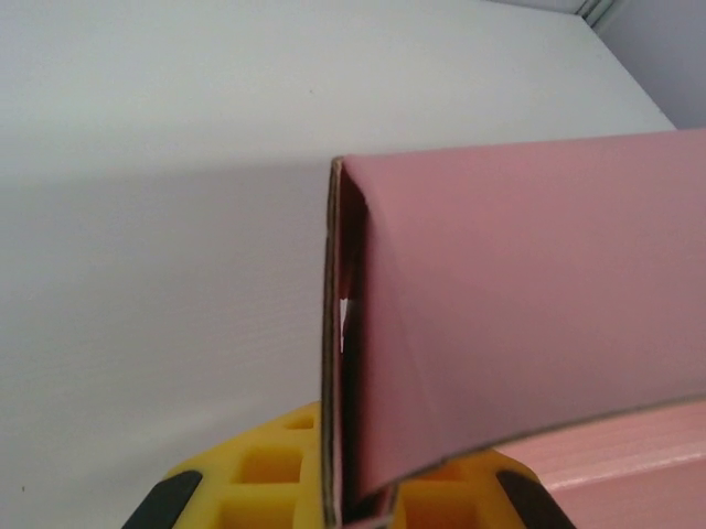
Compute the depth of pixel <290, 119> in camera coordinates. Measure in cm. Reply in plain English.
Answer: Pixel <290, 119> sits 31.9cm from the camera.
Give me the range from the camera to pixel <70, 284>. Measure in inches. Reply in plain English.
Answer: The estimated depth of pixel <70, 284> from the camera is 8.2in.
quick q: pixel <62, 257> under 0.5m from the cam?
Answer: yes
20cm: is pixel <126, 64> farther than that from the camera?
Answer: yes
